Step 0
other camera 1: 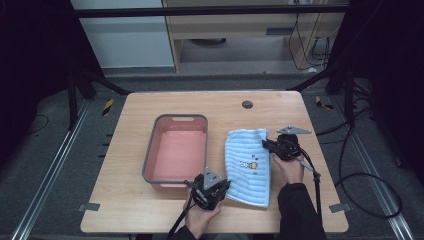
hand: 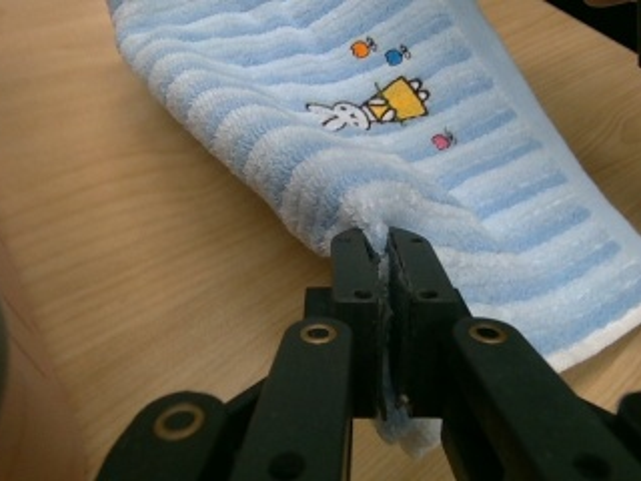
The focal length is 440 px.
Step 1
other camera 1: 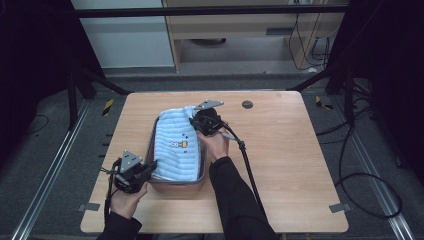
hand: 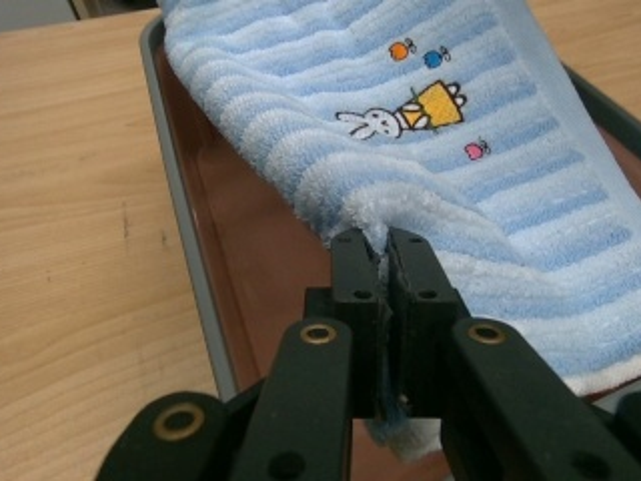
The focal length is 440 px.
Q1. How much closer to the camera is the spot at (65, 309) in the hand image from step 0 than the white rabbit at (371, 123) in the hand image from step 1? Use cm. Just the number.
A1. 3.7

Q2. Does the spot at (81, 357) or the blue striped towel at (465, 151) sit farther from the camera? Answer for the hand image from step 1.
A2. spot at (81, 357)

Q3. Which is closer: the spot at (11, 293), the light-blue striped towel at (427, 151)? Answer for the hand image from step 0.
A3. spot at (11, 293)

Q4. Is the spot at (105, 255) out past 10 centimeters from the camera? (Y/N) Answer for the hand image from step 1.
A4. Y

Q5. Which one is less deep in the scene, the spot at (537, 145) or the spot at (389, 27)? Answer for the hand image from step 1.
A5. spot at (537, 145)

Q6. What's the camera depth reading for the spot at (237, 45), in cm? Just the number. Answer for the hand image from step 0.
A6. 20.4

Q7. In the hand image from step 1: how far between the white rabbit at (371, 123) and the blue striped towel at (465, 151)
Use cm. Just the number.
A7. 4.3

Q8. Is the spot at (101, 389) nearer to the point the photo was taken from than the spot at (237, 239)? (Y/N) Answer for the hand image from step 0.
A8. Y

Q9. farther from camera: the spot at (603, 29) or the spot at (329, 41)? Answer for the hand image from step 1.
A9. spot at (603, 29)

